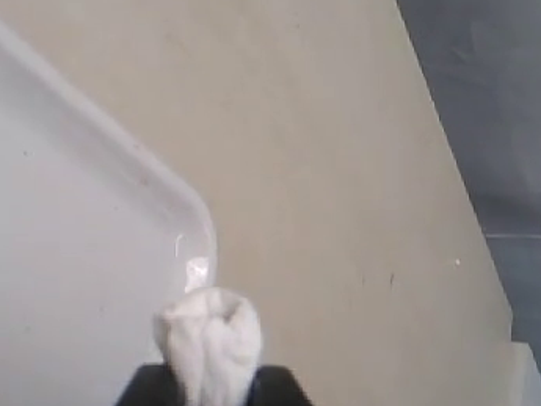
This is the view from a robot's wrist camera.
> Which is the closer of the two, the point at (240, 121) or the point at (367, 93)?
[A] the point at (367, 93)
[B] the point at (240, 121)
[B] the point at (240, 121)
> In terms of distance to the camera, which is greater: the point at (24, 405) or the point at (342, 201)?
[A] the point at (342, 201)
[B] the point at (24, 405)
[A] the point at (342, 201)
> How far is the point at (190, 185) from me, looking through this camera?
[A] 64.5 cm
[B] 33.0 cm
[C] 16.9 cm
[B] 33.0 cm
> I'm checking: the point at (386, 290) further than 100 cm from the camera?
[A] No
[B] Yes
[A] No
